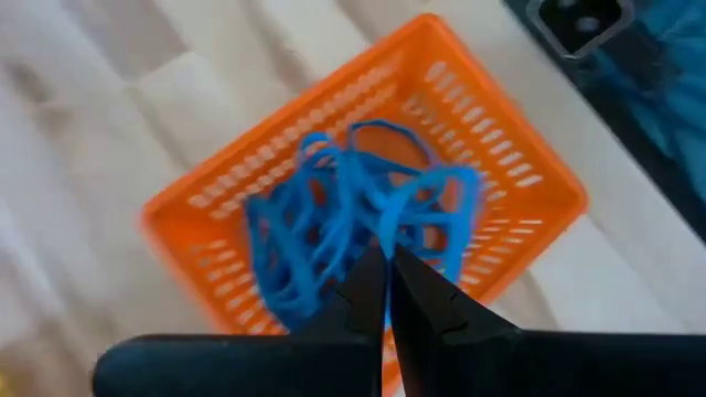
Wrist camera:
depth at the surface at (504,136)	16.6 cm
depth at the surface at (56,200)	18.0 cm
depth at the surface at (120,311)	17.6 cm
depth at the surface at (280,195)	16.9 cm
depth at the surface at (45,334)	17.0 cm
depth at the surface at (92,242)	17.9 cm
